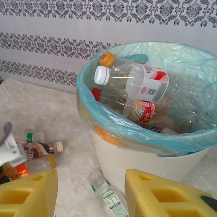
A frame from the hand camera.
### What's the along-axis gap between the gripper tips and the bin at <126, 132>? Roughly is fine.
Around 12 cm forward.

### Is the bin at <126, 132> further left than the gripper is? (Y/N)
N.

